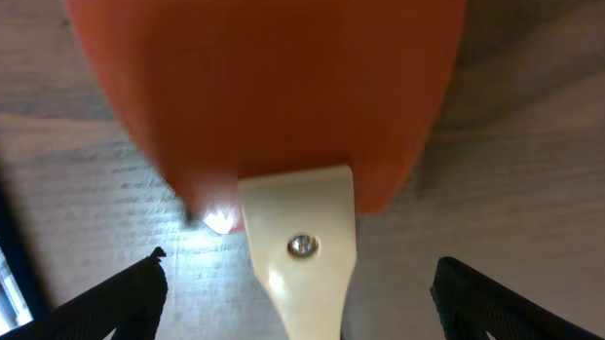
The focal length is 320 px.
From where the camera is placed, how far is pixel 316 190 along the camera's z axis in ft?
0.302

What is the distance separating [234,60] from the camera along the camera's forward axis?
3.36 inches

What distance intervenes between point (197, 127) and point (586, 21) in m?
0.120

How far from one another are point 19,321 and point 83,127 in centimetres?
8.8

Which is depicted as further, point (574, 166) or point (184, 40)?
point (574, 166)

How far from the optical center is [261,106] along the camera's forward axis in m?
0.090

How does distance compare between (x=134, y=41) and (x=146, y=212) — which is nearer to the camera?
(x=134, y=41)

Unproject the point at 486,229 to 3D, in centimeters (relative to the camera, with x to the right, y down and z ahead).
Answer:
(7.0, 2.3, 12.1)

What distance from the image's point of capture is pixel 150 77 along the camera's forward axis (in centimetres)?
8.6

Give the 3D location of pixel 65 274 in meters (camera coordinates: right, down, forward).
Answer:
(-0.089, 0.039, 0.116)

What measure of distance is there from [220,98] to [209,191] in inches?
1.15

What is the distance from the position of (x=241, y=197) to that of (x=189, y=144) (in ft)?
0.072

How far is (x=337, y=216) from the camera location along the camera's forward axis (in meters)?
0.095

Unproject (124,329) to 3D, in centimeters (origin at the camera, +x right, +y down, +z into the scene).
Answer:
(-4.6, 4.1, 8.0)

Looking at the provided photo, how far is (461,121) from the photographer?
0.342ft

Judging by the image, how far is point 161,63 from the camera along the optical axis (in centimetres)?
8.5

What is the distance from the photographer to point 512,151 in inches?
4.31

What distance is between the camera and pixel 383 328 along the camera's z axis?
0.136 meters

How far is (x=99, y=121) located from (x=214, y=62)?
43 millimetres

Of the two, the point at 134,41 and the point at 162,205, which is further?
the point at 162,205

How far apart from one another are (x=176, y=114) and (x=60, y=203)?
5.6 centimetres
